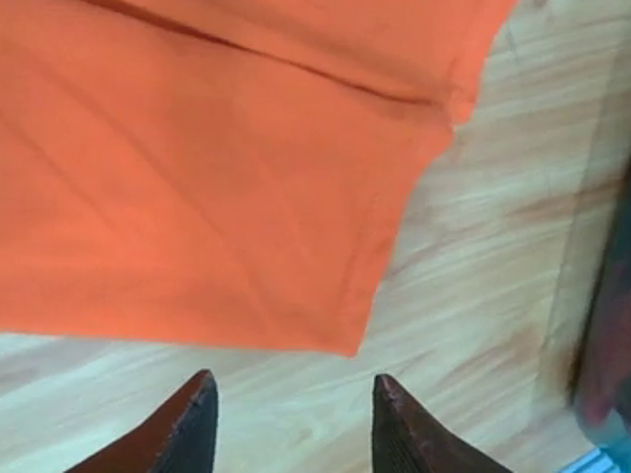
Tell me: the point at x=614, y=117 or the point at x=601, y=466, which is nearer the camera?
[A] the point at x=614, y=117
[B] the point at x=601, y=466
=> A
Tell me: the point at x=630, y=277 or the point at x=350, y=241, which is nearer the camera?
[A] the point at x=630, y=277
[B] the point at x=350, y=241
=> B
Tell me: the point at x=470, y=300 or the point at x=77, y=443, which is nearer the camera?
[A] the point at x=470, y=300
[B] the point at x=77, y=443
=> B
